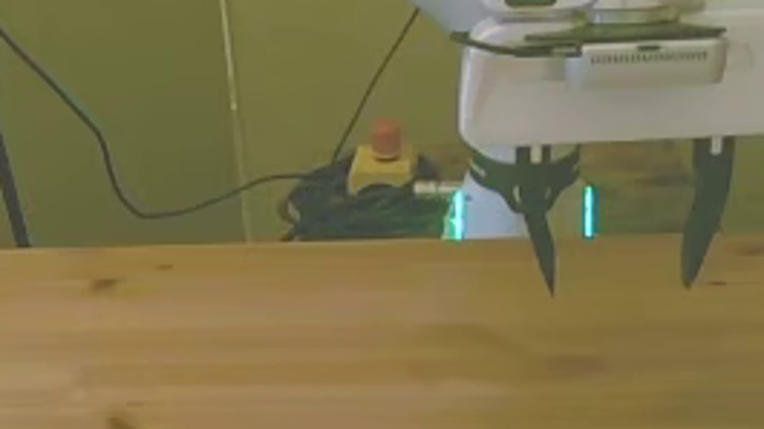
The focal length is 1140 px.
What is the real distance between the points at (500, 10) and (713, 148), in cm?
15.8
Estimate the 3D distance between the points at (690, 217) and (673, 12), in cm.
13.2
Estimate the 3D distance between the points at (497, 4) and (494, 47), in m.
0.026
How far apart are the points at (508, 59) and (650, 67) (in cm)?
8.3
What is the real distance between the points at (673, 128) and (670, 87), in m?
0.024
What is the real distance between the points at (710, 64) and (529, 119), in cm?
10.8
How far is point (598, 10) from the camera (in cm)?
63.2
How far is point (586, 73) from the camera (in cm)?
66.8
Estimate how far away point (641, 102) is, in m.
0.670
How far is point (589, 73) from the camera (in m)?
0.668
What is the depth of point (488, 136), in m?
0.682
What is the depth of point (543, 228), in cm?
70.9
